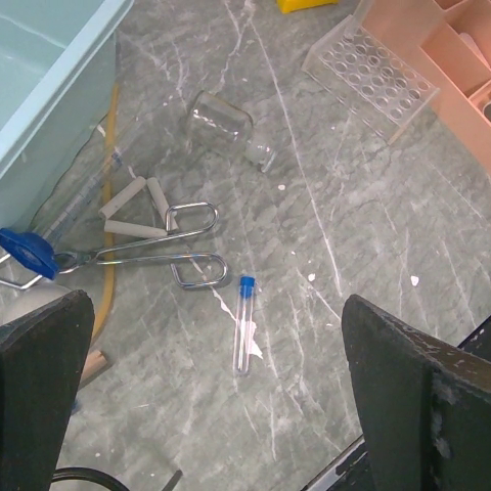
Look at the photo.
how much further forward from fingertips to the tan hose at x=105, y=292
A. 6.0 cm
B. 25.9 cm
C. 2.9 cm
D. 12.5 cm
D.

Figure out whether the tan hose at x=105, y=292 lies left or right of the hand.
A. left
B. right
A.

